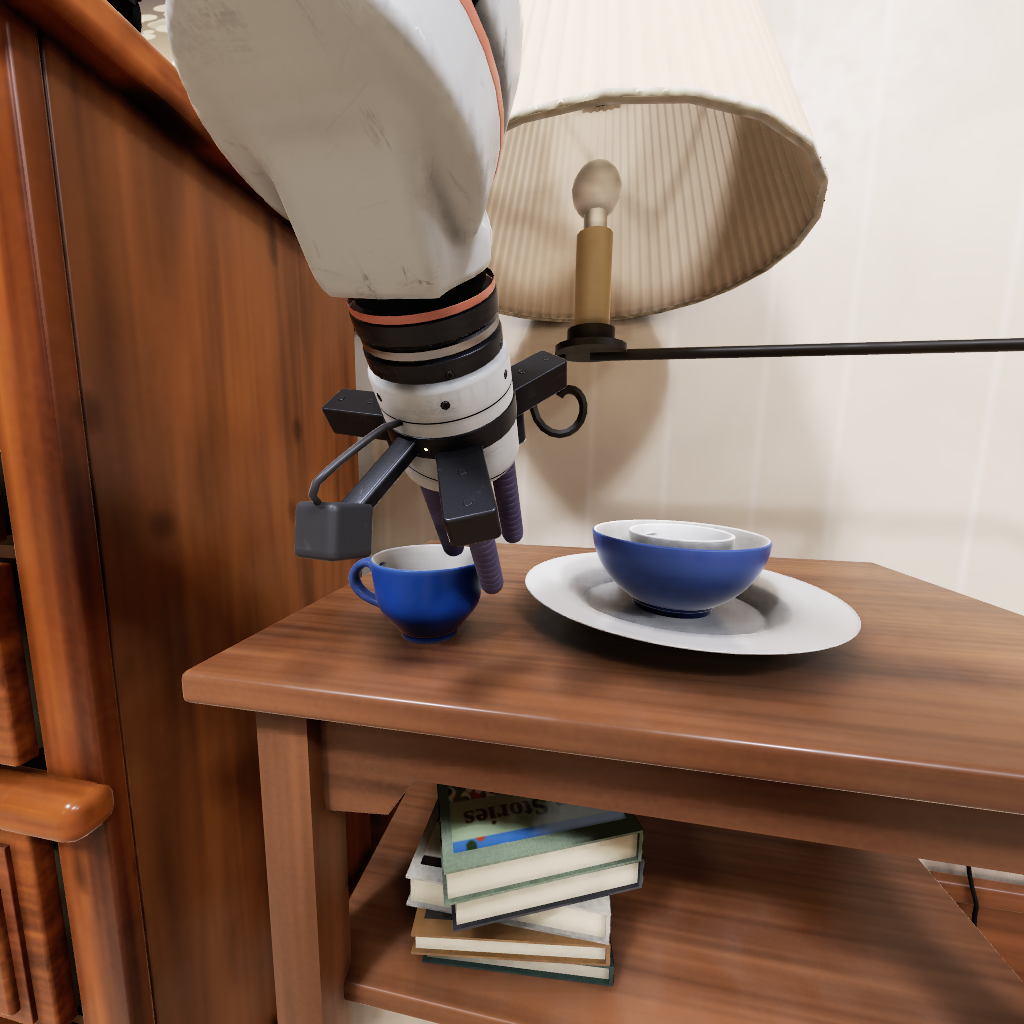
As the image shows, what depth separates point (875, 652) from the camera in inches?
11.81

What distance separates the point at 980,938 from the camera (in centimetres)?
36.2

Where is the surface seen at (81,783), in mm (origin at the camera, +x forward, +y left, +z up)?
(347, 371, -234)

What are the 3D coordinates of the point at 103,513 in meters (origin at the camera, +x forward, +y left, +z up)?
(0.343, 0.347, -0.001)

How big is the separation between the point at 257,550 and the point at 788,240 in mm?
739

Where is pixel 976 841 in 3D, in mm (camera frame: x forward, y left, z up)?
(219, -253, -179)

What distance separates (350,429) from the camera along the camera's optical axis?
0.23 metres

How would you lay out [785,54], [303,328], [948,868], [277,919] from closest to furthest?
[277,919] → [303,328] → [785,54] → [948,868]

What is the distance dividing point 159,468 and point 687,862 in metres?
0.67

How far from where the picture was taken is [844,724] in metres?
0.22

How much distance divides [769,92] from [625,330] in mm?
412

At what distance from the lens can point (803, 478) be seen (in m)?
0.69

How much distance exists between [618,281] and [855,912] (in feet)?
2.74

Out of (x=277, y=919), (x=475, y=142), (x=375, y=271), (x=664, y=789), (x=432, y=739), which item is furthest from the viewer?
(x=277, y=919)

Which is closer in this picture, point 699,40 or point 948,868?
point 699,40

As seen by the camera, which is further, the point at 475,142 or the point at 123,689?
the point at 123,689

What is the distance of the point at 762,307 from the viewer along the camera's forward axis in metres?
0.67

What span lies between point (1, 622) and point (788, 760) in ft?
1.88

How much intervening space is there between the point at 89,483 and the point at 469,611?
333 millimetres

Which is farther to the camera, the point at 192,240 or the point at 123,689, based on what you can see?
the point at 192,240

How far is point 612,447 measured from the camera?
2.405 ft

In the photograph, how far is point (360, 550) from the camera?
0.563ft

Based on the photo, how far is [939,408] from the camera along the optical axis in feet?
2.10
